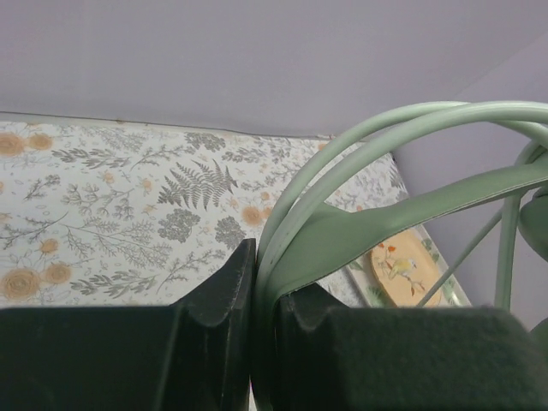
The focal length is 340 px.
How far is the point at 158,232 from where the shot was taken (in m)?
0.524

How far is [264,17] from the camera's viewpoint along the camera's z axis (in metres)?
0.480

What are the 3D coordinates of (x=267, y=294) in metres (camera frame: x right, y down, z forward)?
(0.000, 0.025, 0.100)

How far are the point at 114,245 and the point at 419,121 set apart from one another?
47.2 cm

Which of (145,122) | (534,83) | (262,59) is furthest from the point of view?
(534,83)

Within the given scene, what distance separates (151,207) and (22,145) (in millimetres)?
200

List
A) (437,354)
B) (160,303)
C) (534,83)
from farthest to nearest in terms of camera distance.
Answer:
1. (534,83)
2. (160,303)
3. (437,354)

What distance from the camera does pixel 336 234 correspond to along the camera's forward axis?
0.338ft

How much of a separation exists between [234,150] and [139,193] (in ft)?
0.702

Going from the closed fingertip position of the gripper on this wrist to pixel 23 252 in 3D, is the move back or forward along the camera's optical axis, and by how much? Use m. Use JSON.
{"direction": "forward", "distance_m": 0.276}

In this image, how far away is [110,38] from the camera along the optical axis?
445 millimetres

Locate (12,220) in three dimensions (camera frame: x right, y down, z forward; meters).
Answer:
(-0.333, 0.016, 0.434)

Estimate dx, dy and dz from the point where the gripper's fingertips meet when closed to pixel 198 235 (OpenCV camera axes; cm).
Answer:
(-11.3, 2.6, 40.6)

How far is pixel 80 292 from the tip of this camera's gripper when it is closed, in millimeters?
389

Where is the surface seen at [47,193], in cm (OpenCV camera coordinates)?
(-30.9, -2.1, 46.8)

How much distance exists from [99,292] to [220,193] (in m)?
0.257

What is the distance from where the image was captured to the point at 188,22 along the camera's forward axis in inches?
17.91

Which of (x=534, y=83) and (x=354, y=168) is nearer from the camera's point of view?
(x=354, y=168)

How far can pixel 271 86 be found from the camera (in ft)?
2.033

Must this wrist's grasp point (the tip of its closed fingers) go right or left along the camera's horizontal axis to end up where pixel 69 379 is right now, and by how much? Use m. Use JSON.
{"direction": "left", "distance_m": 0.016}

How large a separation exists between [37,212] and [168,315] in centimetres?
51.4

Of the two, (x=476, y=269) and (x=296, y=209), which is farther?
(x=476, y=269)

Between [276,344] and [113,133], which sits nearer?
[276,344]

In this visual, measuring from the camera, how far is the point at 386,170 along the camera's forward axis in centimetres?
90.5

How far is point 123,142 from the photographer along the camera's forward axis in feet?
1.833

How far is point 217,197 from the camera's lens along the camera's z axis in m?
0.604

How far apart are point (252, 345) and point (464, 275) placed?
907mm
